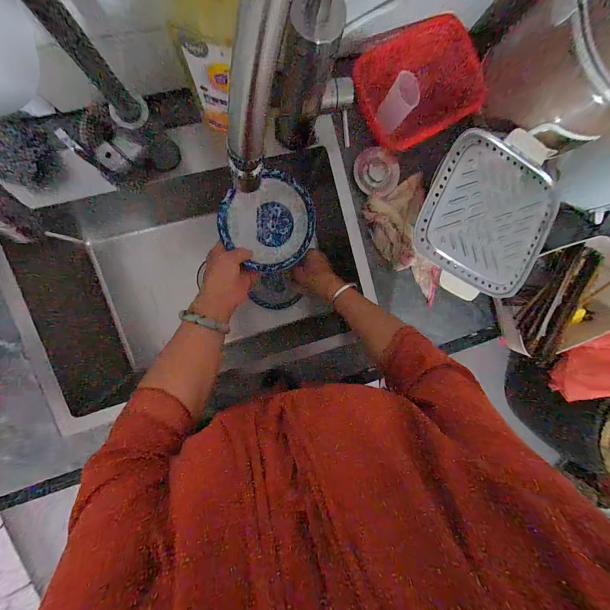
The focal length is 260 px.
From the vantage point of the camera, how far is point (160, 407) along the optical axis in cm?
28.7

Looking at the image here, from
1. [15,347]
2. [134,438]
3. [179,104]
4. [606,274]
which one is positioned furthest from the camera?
[606,274]

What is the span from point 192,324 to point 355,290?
0.867 ft

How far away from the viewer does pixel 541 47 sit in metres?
0.341

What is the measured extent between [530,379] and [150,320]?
0.800m

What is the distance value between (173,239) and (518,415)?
2.677 ft

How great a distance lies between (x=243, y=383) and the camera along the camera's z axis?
36.9cm

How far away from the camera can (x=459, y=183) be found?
41.5cm

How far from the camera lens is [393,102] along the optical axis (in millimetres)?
412

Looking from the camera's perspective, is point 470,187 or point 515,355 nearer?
point 470,187

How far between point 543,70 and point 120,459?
2.241ft

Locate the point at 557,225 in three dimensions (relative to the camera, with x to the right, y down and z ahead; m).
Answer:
(0.551, -0.175, 0.570)

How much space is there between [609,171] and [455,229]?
33.2 cm

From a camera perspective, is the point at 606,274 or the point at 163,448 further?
the point at 606,274

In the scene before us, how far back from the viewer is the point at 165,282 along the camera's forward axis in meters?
0.634

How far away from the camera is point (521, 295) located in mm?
456

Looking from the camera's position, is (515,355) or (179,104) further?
(515,355)

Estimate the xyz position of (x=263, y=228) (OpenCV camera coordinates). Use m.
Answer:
(-0.069, -0.129, 0.441)

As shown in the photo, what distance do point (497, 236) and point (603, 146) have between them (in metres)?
0.279

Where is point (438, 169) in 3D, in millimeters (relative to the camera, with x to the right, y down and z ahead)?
(210, -214, 412)

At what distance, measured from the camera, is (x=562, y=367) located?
1.088 metres

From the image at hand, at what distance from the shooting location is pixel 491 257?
17.43 inches

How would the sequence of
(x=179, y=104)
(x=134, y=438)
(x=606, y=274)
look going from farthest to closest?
(x=606, y=274), (x=179, y=104), (x=134, y=438)
